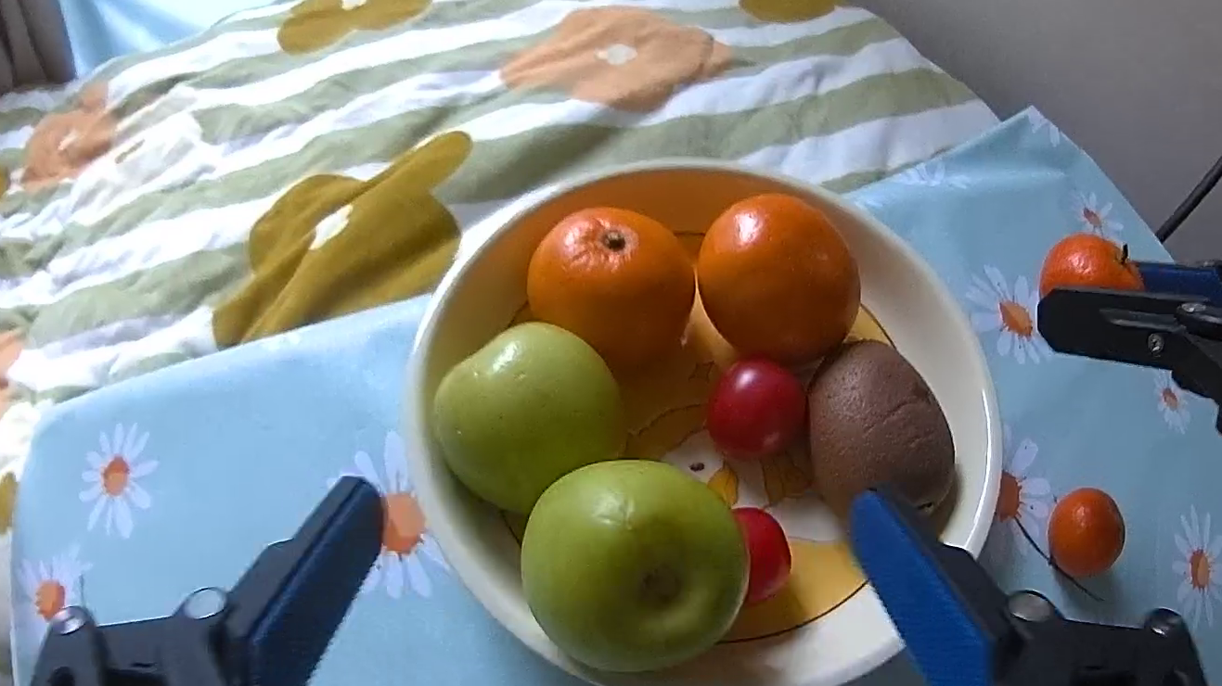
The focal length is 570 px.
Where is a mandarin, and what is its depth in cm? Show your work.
Location: (611, 275)
Edges: (545, 235), (685, 327)
Size in the image = sqrt((685 - 545)**2 + (327 - 235)**2) = 168 px
Physical size ~ 5.5 cm
Distance = focal length * physical size / size in the image = 570 * 5.5 / 168 = 18.7 cm
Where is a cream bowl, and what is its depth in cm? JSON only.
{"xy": [482, 293], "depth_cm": 19.7}
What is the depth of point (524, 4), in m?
0.75
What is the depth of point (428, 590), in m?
0.16
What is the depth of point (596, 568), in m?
0.11
